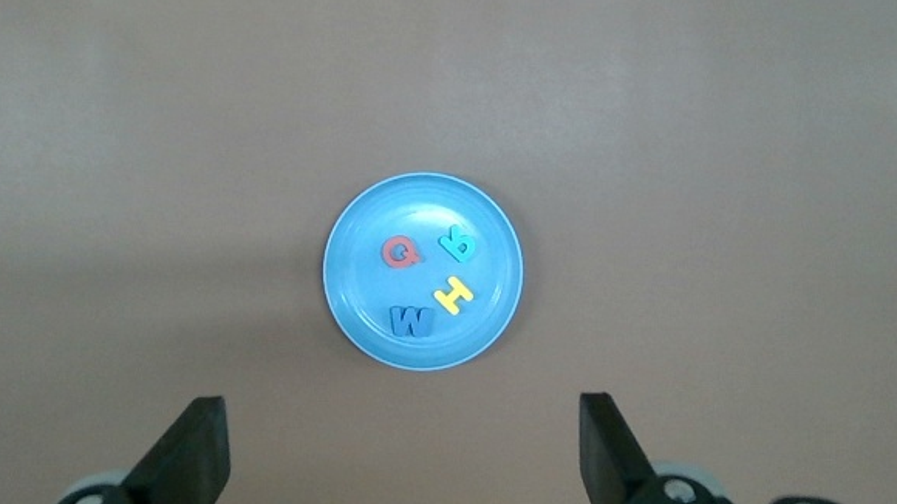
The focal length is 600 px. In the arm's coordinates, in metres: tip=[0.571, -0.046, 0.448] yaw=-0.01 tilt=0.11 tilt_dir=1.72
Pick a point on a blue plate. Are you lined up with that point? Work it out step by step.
Blue plate: pixel (421, 255)
Where the gripper would land: (437, 238)
Error right in the picture ≈ -0.017 m
Error up in the picture ≈ -0.017 m
Picture right, in the arm's axes = (cos(yaw), sin(yaw)) = (cos(-0.01), sin(-0.01)) = (1.000, -0.010)
Picture up, in the arm's axes = (-sin(yaw), cos(yaw)) = (0.010, 1.000)
Move = error right · picture right + error up · picture up = -0.017 · (1.000, -0.010) + (-0.017) · (0.010, 1.000) = (-0.017, -0.017) m
New position = tip + move = (0.571, -0.046) + (-0.017, -0.017) = (0.554, -0.063) m
Distance to move = √((-0.017)² + (-0.017)²) = 0.024 m
Lined up (within 0.02 m)? 0.024 ≥ 0.02, so no
